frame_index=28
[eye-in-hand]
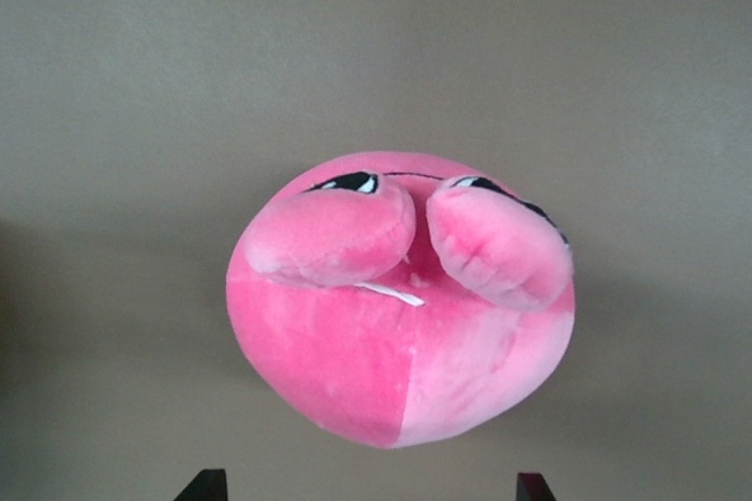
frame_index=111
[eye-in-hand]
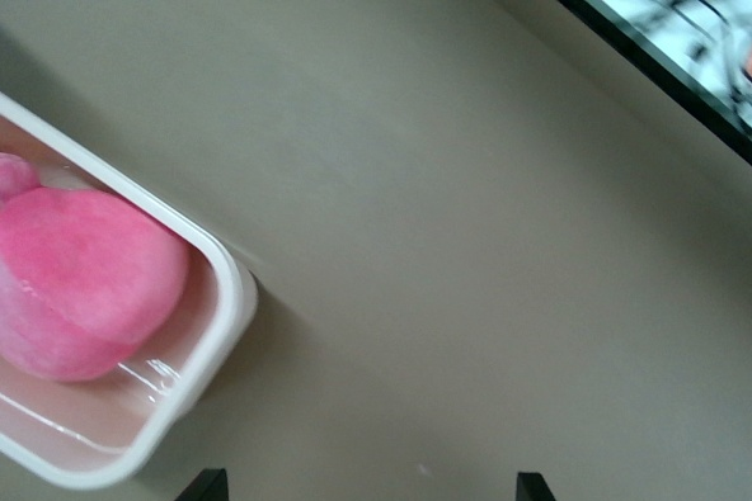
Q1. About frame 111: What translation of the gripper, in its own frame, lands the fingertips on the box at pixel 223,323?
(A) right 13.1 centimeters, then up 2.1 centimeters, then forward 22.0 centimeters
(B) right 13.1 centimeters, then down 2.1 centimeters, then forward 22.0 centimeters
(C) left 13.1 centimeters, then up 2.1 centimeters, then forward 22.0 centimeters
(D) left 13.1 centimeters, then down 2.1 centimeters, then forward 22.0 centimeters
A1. (C)

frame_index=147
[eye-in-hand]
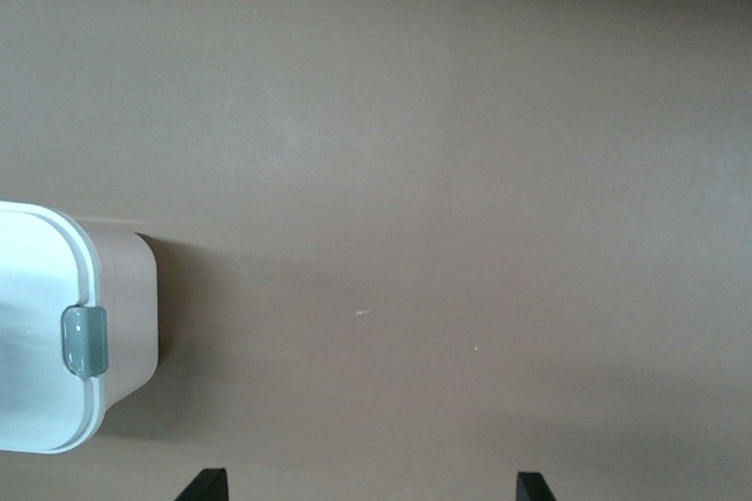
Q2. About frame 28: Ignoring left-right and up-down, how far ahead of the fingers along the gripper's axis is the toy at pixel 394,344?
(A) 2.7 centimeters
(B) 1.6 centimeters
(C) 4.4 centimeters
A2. (C)

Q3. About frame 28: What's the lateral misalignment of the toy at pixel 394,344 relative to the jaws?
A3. Right 0.5 centimeters.

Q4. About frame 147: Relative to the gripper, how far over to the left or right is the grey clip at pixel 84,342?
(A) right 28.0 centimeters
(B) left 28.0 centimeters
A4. (B)

